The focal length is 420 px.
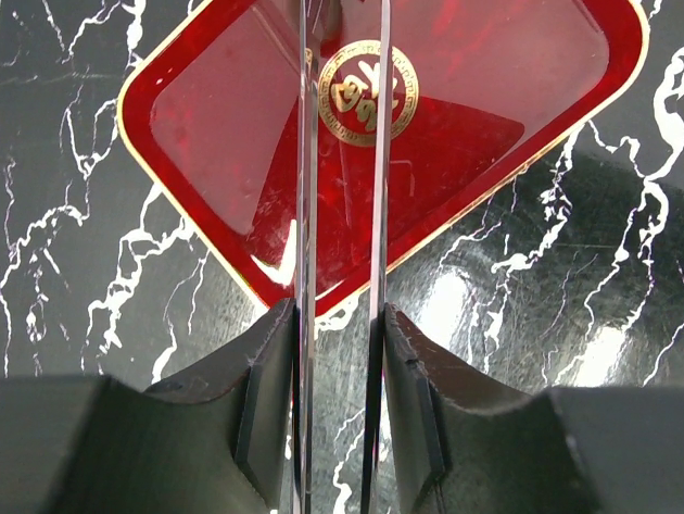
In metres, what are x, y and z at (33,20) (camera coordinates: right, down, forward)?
(-0.180, -0.138, 0.247)

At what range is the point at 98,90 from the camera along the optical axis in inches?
9.83

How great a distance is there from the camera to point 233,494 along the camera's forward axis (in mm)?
70

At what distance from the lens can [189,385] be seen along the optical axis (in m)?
0.075

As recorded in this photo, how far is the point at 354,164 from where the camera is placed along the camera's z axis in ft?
0.781

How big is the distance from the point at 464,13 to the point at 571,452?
0.238 metres

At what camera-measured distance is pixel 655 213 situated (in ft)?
0.749

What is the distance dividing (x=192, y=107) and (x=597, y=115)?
0.223m

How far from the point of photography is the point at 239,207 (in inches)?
9.85

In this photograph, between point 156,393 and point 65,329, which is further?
point 65,329

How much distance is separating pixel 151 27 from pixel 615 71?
0.250 m

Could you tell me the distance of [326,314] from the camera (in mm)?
251

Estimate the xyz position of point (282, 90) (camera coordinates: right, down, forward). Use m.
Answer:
(-0.033, -0.093, 0.237)

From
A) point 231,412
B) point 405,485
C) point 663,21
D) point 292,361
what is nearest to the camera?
point 231,412

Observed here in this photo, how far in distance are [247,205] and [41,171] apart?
0.438 ft

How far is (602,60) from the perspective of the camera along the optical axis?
8.36 inches

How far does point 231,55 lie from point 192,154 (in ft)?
0.196

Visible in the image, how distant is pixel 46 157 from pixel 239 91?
0.426ft

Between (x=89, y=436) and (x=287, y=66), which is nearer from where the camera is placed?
(x=89, y=436)

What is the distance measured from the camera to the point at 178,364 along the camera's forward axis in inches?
10.80

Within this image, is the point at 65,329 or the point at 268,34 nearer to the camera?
the point at 268,34

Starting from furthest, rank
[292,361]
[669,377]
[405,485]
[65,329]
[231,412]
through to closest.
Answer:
[65,329] > [669,377] > [292,361] > [405,485] > [231,412]

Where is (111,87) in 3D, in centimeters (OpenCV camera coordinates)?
(-13.6, -10.0, 24.9)
